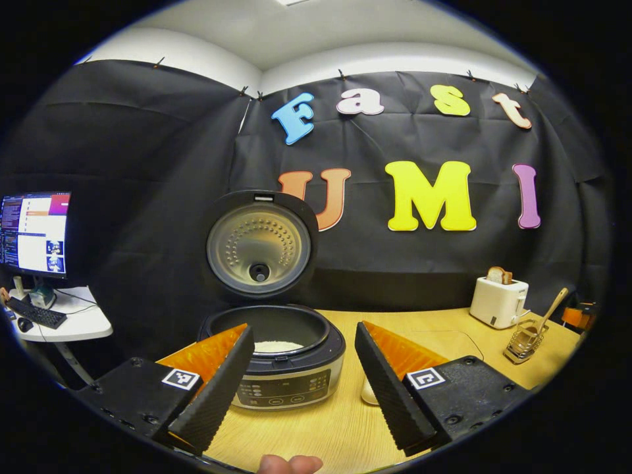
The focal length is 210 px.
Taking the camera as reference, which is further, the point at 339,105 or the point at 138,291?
the point at 339,105

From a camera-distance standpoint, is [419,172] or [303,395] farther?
[419,172]

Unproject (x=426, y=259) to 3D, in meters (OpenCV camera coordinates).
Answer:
(0.391, 0.087, 0.659)

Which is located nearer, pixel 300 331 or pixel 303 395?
pixel 303 395

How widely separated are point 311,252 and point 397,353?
13.07 inches

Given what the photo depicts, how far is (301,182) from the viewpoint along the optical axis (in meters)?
0.858

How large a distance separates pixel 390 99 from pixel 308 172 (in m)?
0.562

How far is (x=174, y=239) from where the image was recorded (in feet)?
2.461

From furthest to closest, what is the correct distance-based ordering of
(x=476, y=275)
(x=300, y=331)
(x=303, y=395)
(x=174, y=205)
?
(x=174, y=205) > (x=476, y=275) > (x=300, y=331) > (x=303, y=395)

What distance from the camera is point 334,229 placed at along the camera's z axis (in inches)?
30.96

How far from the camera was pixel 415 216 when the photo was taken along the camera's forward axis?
676 mm

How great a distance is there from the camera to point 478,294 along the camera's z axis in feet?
1.754

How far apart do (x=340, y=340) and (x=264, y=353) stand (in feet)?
0.376

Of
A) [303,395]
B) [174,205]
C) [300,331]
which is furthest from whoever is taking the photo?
[174,205]

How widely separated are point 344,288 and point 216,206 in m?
0.581

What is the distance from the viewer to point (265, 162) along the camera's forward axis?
36.55 inches

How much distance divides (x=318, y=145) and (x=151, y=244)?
0.864 metres

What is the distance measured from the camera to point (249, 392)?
7.29 inches

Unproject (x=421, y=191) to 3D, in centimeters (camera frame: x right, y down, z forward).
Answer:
(37.4, -18.2, 66.2)

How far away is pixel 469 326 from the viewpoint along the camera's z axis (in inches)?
18.62

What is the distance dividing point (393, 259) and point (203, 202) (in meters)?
0.854

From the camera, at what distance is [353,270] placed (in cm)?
74.1

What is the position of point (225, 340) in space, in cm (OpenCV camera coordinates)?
(-6.0, 7.9, 11.5)
